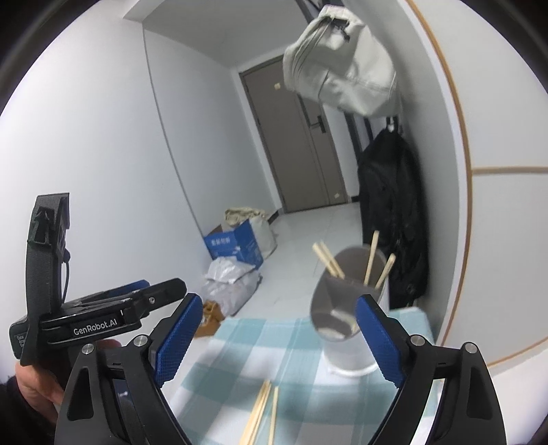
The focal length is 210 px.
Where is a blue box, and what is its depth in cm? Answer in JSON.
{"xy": [238, 243], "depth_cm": 141.2}
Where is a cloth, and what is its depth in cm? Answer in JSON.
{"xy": [322, 407], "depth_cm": 23.1}
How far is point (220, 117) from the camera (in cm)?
182.7
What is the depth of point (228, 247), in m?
1.430
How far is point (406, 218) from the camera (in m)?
0.376
